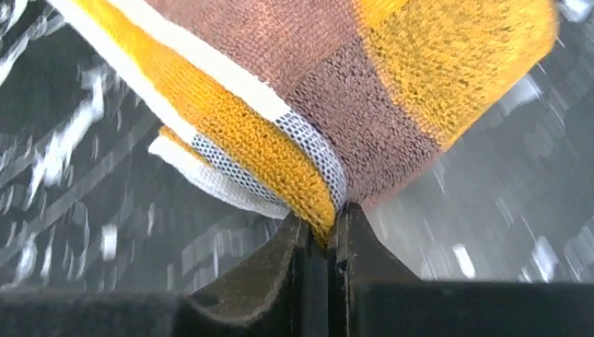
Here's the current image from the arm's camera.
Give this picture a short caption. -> Gripper pinching a colourful cloth
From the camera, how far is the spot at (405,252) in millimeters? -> 185 millimetres
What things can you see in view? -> I can see a multicoloured cloth, the dark jaws of my gripper, and a dark surface with blurry white marks.
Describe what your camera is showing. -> My dark gripper is pinching a cloth with yellow, brown and white areas over a dark surface streaked with white.
